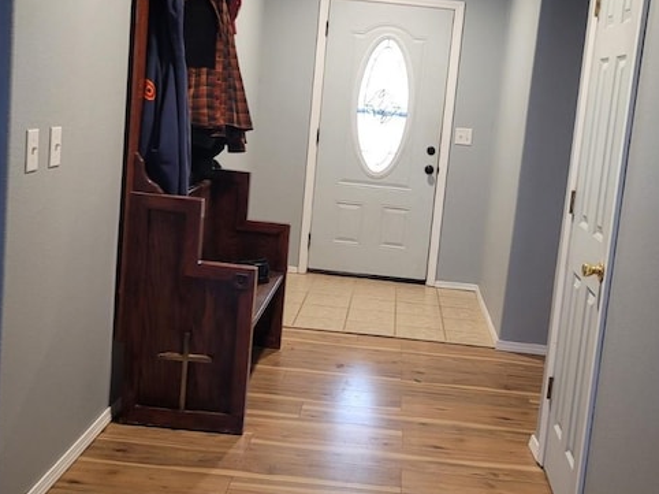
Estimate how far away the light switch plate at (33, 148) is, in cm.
228.1
